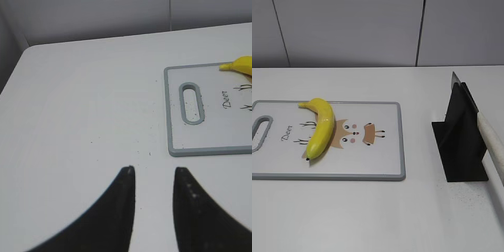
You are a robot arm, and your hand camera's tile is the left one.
Robot, how far are your fingertips from the board at (216, 139)?
Answer: 12.2 inches.
